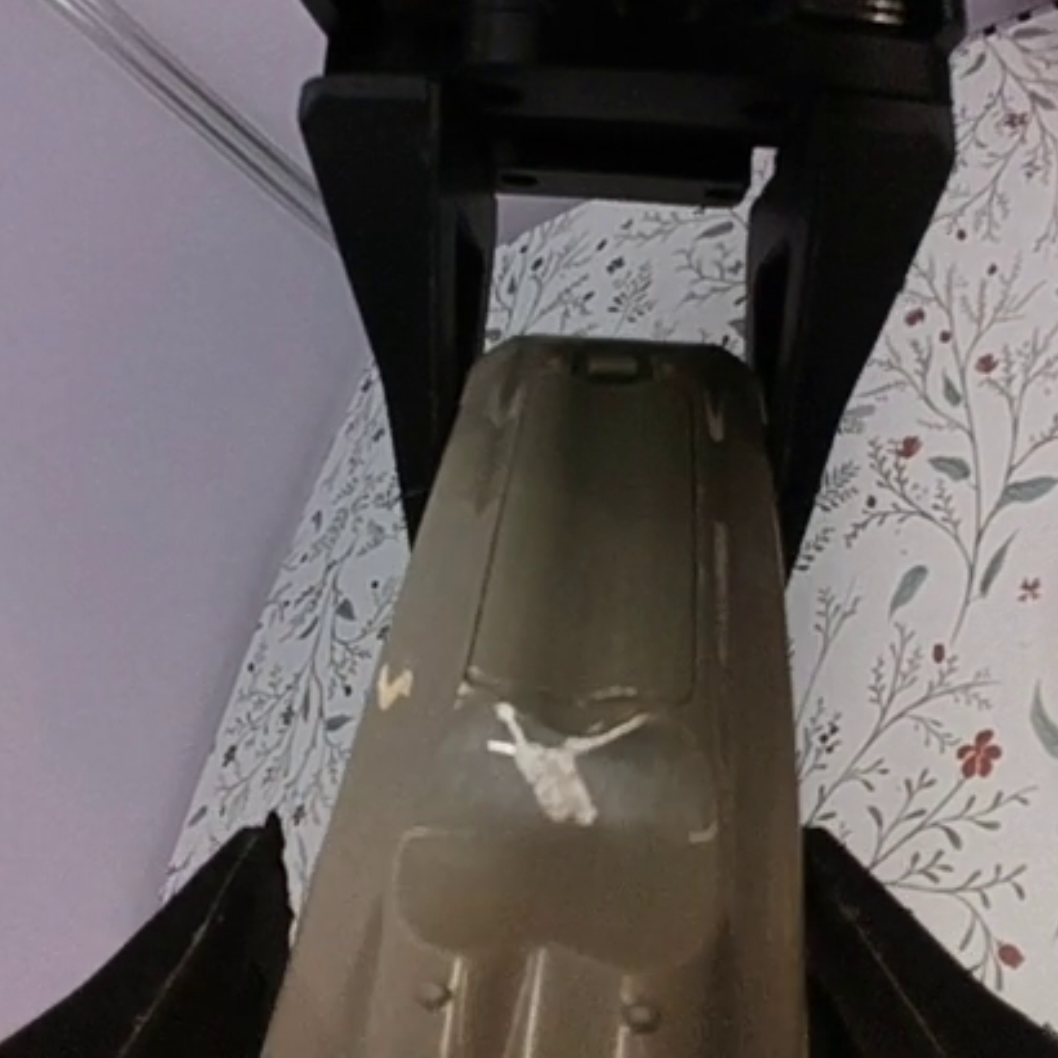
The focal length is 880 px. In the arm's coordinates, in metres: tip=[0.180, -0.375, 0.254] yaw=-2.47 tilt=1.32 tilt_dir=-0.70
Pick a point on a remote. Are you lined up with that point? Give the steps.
Remote: pixel (576, 672)
Spot straight below the gripper: (531, 871)
Gap right in the picture ≈ 0.019 m
Gap up in the picture ≈ 0.014 m
Picture right, in the arm's axes = (cos(yaw), sin(yaw)) = (cos(-2.47), sin(-2.47)) = (-0.783, -0.622)
Picture up, in the arm's axes = (-sin(yaw), cos(yaw)) = (0.622, -0.783)
Move = gap right × picture right + gap up × picture up = 0.019 × (-0.783, -0.622) + 0.014 × (0.622, -0.783) = (-0.006, -0.023) m
New position = tip + move = (0.180, -0.375) + (-0.006, -0.023) = (0.174, -0.398) m
Length of the move = √((-0.006)² + (-0.023)²) = 0.024 m
Lined up (within 0.02 m)? 0.024 ≥ 0.02, so no
